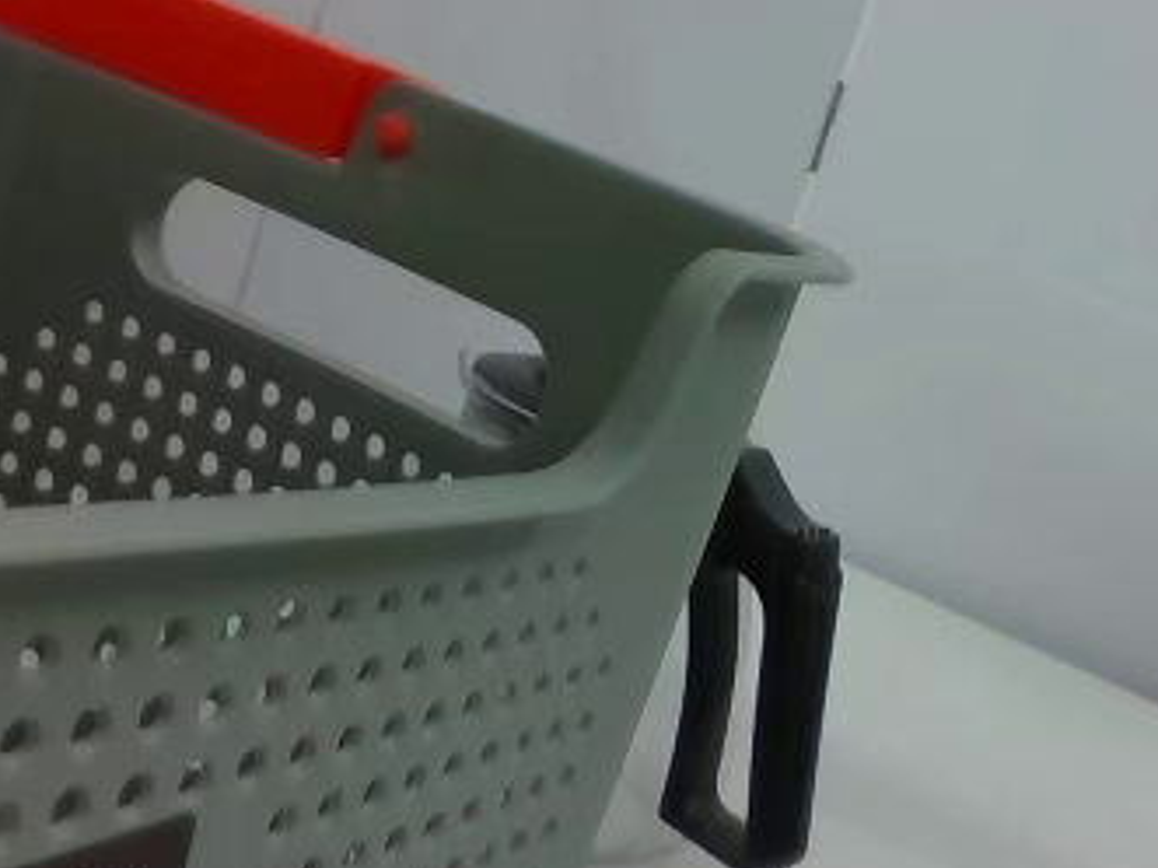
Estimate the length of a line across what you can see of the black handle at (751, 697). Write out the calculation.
True size ≈ 10.4 cm
Edges: (729, 867), (781, 479)
Apparent size = √((781 − 729)² + (867 − 479)²) = 391 px
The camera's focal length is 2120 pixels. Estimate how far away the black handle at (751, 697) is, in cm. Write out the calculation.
Depth = focal length × true size ÷ apparent size = 2120 × 10.4 ÷ 391 = 56.4 cm
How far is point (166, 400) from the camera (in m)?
0.47
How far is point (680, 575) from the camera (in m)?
0.37
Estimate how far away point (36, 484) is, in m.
0.48
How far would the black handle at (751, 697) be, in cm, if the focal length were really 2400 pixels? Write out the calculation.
Depth = focal length × true size ÷ apparent size = 2400 × 10.4 ÷ 391 = 63.8 cm
